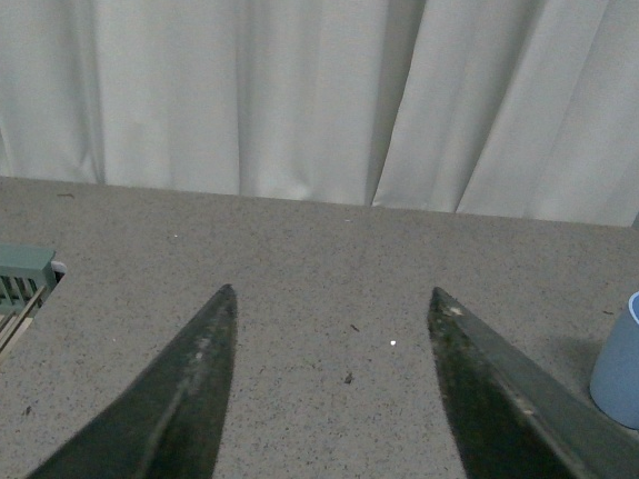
lateral correction for the cup near (616,379): Right.
gripper-frame up/down to the cup near (616,379): Down 9 inches.
the cup near (616,379) forward separation from the fingertips along the gripper's axis: 7 inches.
